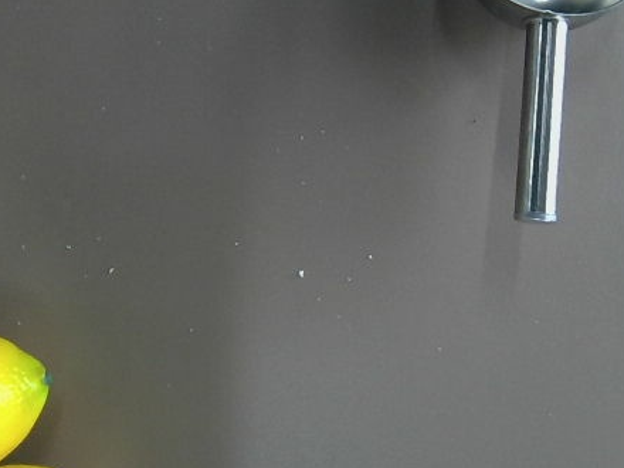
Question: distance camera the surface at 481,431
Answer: Roughly 35.3 centimetres.

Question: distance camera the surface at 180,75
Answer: Roughly 33.9 centimetres.

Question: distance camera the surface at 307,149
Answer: Roughly 34.2 centimetres.

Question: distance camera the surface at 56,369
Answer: Roughly 35.2 centimetres.

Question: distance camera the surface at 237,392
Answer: Roughly 35.2 centimetres.

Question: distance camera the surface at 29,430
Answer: Roughly 32.3 centimetres.

